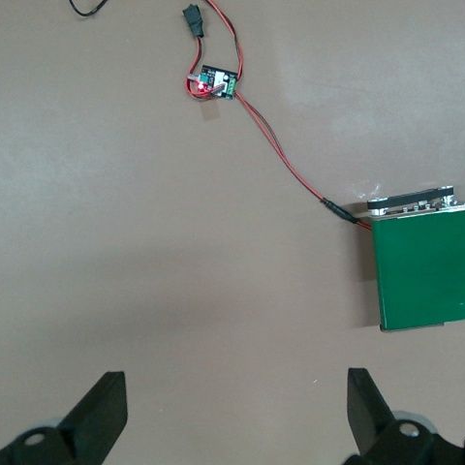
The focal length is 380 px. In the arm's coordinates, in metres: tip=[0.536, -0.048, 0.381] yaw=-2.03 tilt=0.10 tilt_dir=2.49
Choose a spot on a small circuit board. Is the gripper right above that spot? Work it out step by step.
Small circuit board: at (213, 77)
Going straight down, the gripper lands at: (260, 230)
Gap right in the image ≈ -0.059 m
Gap up in the image ≈ 0.212 m
Image right, in the arm's axes = (cos(yaw), sin(yaw)) = (cos(-2.03), sin(-2.03)) = (-0.443, -0.896)
Image up, in the arm's axes = (-sin(yaw), cos(yaw)) = (0.896, -0.443)
Move = gap right × image right + gap up × image up = -0.059 × (-0.443, -0.896) + 0.212 × (0.896, -0.443) = (0.216, -0.041) m
Goal = tip + move = (0.536, -0.048) + (0.216, -0.041) = (0.752, -0.089) m
Distance to move = √(0.216² + (-0.041)²) = 0.220 m
Lined up (within 0.02 m)? 0.220 ≥ 0.02, so no
